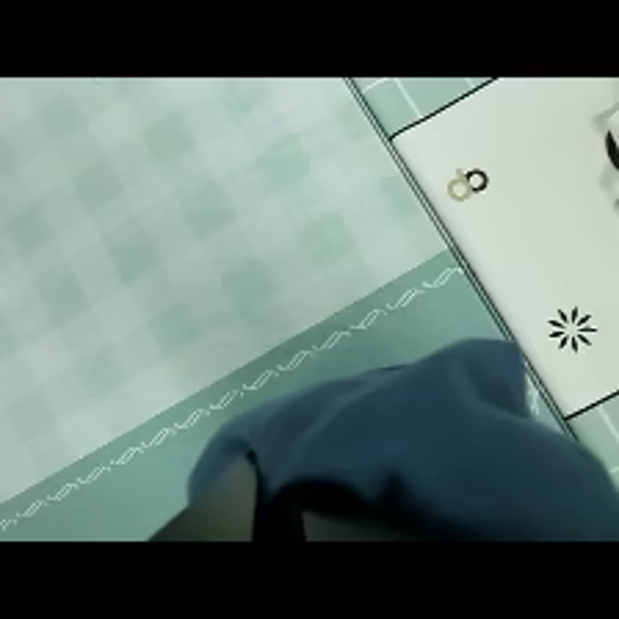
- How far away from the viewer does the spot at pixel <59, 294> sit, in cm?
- 59.5 cm.
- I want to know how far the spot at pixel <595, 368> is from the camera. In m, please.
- 0.504 m.
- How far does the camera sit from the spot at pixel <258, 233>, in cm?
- 57.0 cm.
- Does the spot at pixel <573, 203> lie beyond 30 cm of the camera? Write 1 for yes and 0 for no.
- 1
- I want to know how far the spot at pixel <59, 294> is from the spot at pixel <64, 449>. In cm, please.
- 14.4 cm.
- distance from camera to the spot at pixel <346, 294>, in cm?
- 55.0 cm.
